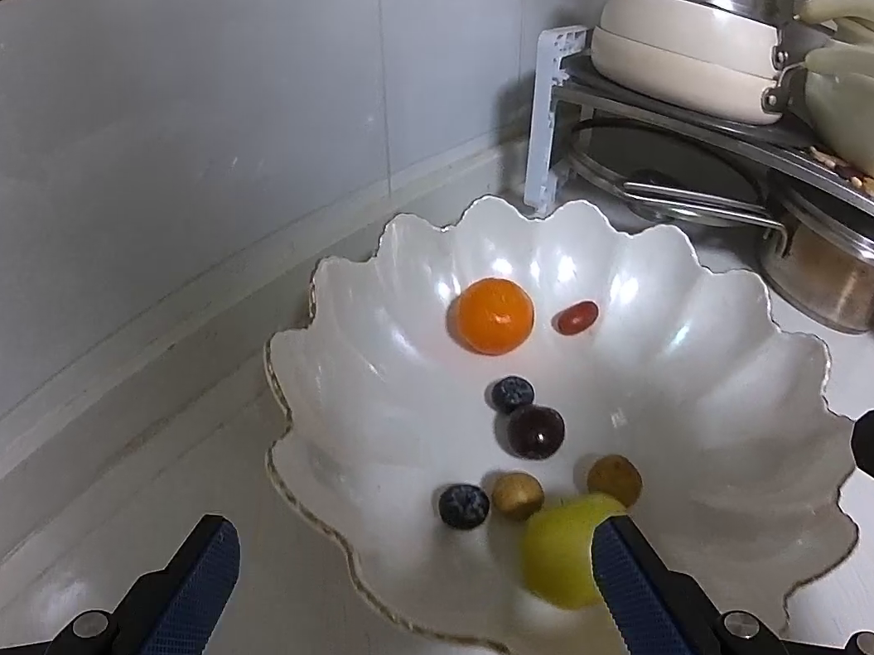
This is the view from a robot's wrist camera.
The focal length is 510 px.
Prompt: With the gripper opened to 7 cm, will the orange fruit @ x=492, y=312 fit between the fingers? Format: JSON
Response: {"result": true}

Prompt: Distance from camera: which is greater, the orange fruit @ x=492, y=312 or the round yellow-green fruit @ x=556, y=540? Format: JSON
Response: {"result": "orange fruit"}

